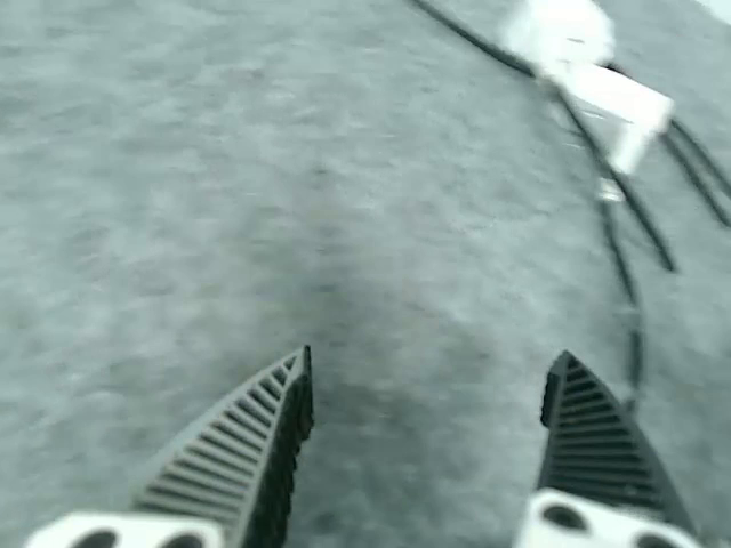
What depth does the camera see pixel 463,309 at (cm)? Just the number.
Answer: 19.5
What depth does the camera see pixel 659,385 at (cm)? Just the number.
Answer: 22.0
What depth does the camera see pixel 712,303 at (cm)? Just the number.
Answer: 25.8
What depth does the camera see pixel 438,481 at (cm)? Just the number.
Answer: 16.4
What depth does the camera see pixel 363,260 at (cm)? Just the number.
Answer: 18.5
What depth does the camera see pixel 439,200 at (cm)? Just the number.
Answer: 21.3
